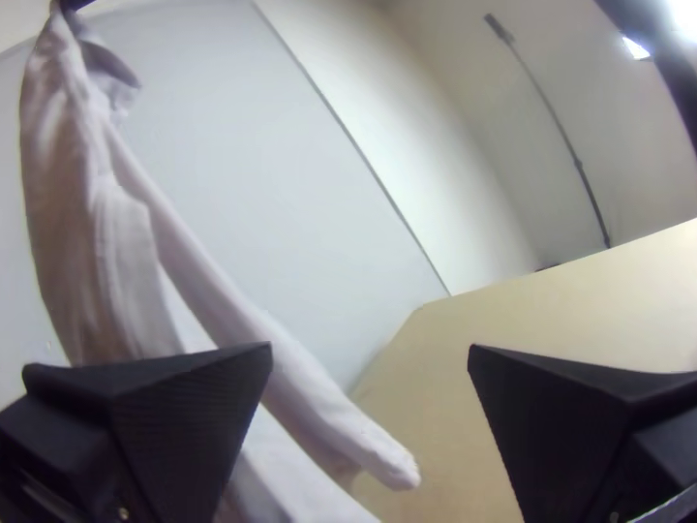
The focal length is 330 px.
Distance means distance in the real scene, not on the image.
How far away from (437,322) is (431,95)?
134.5 cm

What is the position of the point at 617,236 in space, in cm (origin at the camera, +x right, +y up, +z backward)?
(141.2, 14.0, -134.5)

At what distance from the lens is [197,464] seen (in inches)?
2.44

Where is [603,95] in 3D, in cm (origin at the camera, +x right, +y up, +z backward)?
(116.9, 78.9, -107.2)

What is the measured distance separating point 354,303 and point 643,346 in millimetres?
686

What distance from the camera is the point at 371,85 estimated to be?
1.238 metres

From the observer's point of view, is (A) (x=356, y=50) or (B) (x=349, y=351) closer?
(B) (x=349, y=351)

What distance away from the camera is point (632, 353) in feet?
0.916

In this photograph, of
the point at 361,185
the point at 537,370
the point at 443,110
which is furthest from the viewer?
the point at 443,110

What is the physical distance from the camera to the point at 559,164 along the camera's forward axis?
1.435m

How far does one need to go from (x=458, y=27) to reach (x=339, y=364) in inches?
67.87

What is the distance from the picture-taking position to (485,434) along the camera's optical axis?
34.5 centimetres

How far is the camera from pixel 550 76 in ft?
3.973

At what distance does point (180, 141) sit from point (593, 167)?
1.736 meters

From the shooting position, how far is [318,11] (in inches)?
47.50

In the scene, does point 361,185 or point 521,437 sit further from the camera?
point 361,185

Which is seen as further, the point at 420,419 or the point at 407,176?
the point at 407,176

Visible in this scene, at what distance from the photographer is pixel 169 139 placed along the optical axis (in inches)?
26.40

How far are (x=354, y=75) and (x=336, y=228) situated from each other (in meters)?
0.712

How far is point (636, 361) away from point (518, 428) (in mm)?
353

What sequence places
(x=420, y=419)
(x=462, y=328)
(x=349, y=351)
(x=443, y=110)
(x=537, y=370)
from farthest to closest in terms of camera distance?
1. (x=443, y=110)
2. (x=349, y=351)
3. (x=462, y=328)
4. (x=420, y=419)
5. (x=537, y=370)

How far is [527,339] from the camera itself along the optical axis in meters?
0.449

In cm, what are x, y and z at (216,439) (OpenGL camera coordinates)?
(-3.4, -4.5, -7.1)
